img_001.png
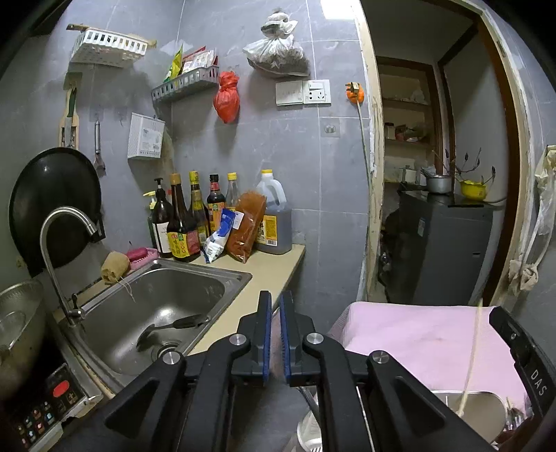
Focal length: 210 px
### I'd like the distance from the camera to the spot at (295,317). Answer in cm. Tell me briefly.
Around 9.3 cm.

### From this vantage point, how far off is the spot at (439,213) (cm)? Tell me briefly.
81.5 cm from the camera.

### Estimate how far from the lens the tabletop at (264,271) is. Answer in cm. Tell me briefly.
Looks like 55.4 cm.

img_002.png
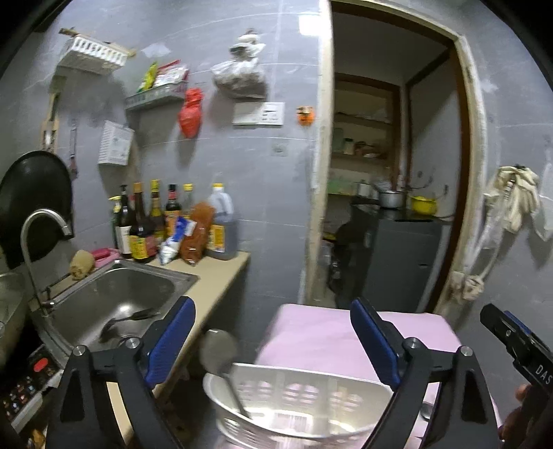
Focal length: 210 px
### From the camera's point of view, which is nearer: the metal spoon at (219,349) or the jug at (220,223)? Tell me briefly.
The metal spoon, it seems.

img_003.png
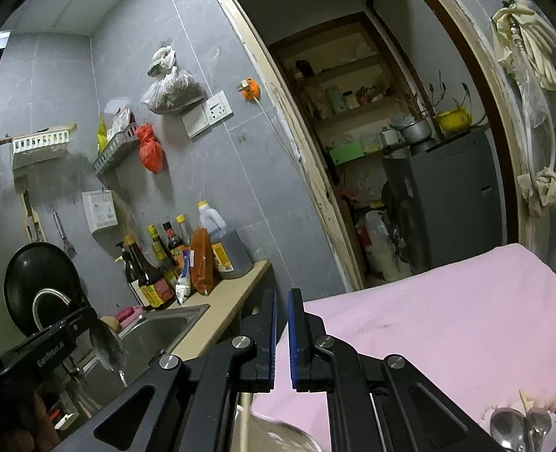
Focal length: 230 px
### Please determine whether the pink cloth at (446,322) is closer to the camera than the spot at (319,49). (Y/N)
Y

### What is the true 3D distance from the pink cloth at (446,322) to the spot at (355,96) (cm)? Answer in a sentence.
It's about 187.0 cm.

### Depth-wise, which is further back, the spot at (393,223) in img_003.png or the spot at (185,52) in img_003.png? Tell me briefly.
Farther: the spot at (393,223) in img_003.png

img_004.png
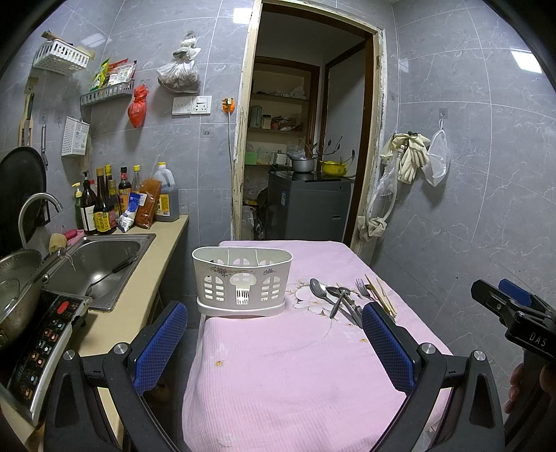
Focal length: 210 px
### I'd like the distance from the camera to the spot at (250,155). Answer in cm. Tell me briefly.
About 195.8 cm.

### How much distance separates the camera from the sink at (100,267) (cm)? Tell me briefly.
Estimated at 63.3 cm.

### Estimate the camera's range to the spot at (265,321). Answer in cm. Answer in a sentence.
The depth is 41.3 cm.

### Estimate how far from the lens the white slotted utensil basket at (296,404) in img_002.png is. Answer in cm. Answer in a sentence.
It's roughly 21.3 cm from the lens.

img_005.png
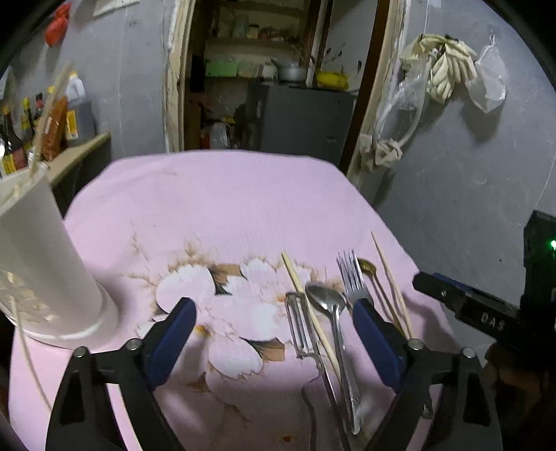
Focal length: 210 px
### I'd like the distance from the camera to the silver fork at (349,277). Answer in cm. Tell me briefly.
20.3 cm or so.

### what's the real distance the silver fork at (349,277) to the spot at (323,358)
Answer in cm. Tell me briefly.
roughly 9.2 cm

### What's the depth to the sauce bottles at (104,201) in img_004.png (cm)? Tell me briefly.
Roughly 62.4 cm from the viewpoint.

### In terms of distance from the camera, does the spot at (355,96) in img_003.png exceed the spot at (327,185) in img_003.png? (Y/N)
Y

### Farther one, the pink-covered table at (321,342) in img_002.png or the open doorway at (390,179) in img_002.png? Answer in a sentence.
It would be the open doorway.

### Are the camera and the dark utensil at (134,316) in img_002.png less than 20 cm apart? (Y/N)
N

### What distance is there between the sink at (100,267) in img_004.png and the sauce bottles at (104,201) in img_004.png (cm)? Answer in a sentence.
The distance is about 25.8 cm.

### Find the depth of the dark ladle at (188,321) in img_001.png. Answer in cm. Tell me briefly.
Close to 37.9 cm.

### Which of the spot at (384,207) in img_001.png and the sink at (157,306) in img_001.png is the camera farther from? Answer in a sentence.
The spot at (384,207) in img_001.png is deeper.

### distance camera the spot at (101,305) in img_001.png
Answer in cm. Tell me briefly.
Looks like 40.3 cm.

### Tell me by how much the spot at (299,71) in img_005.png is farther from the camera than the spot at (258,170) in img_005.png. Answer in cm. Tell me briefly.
Roughly 64.9 cm.

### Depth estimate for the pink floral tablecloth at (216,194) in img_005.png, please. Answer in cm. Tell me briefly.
About 26.2 cm.

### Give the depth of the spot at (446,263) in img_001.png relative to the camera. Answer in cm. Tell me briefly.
Depth: 87.8 cm.

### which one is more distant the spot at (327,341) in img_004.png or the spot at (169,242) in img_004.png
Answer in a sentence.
The spot at (169,242) in img_004.png is the more distant one.

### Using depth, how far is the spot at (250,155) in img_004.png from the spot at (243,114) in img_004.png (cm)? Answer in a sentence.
It's about 119.2 cm.

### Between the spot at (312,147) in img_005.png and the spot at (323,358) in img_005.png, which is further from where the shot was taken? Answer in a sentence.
The spot at (312,147) in img_005.png is farther.

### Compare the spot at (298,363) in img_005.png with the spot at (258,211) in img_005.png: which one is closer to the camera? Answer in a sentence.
The spot at (298,363) in img_005.png is closest.

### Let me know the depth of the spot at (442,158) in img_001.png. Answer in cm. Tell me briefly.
About 131.5 cm from the camera.

